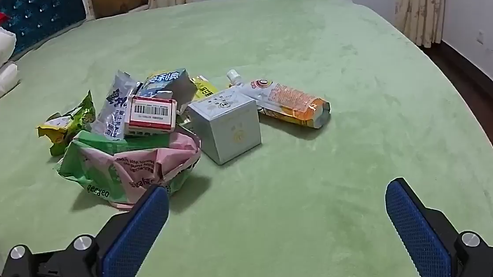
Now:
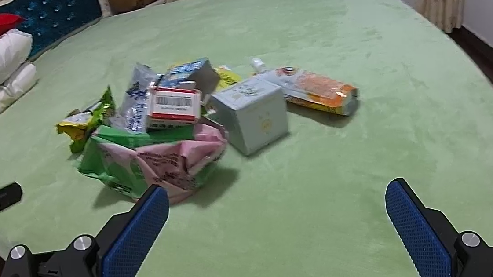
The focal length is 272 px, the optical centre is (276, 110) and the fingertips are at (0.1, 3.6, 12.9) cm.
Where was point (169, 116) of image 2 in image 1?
[147, 124]
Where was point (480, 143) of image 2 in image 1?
[449, 158]
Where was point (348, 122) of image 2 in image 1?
[318, 135]
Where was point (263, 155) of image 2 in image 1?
[235, 165]
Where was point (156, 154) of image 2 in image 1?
[133, 160]
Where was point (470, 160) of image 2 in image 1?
[438, 175]
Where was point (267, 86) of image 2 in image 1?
[241, 98]
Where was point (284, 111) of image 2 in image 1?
[257, 123]
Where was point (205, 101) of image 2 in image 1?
[181, 110]
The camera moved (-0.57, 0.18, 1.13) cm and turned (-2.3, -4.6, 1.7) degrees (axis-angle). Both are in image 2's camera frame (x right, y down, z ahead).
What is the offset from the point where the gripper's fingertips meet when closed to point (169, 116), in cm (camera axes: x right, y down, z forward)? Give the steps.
In image 1: (147, 124)
Lens distortion: too large to triangulate
Depth: about 23.4 cm
Right of the camera: about -9.7 cm
Down from the camera: about 0.6 cm
Offset = (right, down, depth) - fingertips = (-9.7, 0.6, 23.4) - (0.1, 3.6, 12.9) = (-9.8, -3.0, 10.5) cm
Is that point where the fingertips would close? no
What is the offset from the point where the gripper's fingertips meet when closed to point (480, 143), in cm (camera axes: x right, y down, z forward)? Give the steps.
In image 1: (449, 158)
Lens distortion: too large to triangulate
Depth: about 25.0 cm
Right of the camera: about 23.7 cm
Down from the camera: about 3.8 cm
Offset = (right, down, depth) - fingertips = (23.7, 3.8, 25.0) - (0.1, 3.6, 12.9) = (23.6, 0.2, 12.1) cm
Is that point where the fingertips would close? no
